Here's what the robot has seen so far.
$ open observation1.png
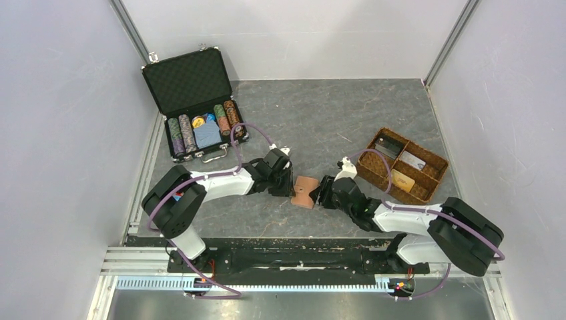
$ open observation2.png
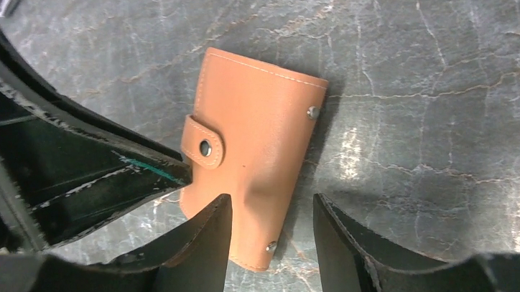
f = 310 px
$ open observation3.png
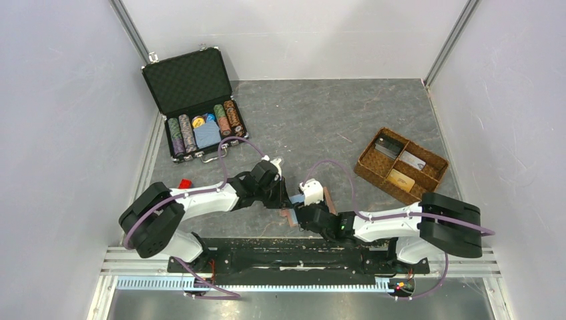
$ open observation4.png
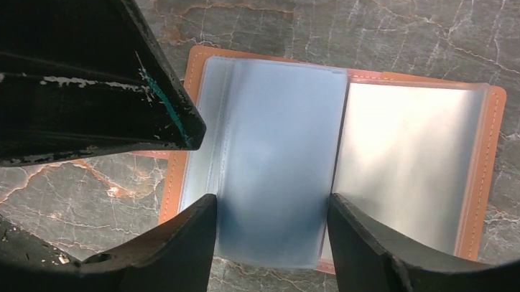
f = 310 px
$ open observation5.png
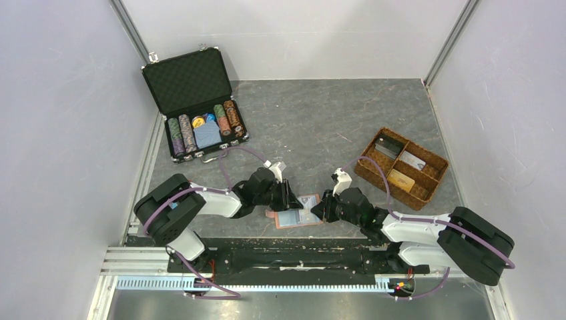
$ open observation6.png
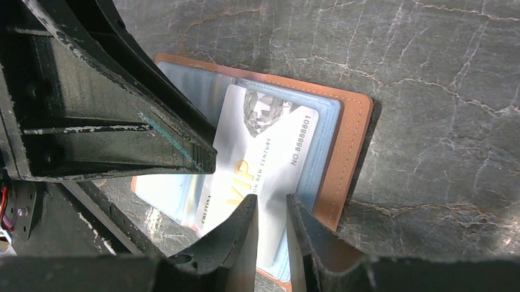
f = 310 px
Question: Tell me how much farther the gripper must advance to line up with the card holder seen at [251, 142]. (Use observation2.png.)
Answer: 1.0 in.

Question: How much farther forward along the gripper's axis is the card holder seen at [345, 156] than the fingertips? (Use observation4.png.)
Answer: 0.6 in.

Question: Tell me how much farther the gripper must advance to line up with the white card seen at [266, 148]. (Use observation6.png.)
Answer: 1.0 in.

